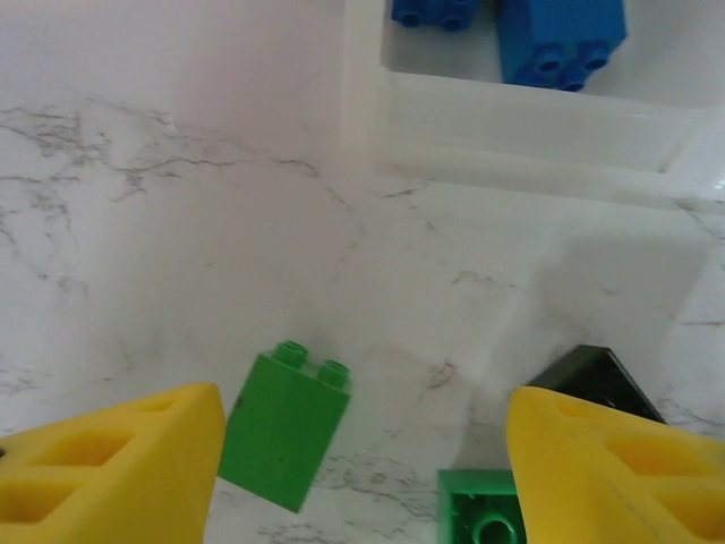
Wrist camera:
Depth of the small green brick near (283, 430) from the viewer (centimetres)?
13.3
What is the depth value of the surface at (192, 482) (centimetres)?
8.2
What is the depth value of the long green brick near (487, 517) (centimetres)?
14.1
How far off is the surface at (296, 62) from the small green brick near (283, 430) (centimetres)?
14.0
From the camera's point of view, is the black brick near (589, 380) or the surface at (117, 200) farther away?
surface at (117, 200)
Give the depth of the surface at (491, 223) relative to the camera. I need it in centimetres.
17.3
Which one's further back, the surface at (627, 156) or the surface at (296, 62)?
surface at (296, 62)
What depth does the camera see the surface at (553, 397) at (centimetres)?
8.5
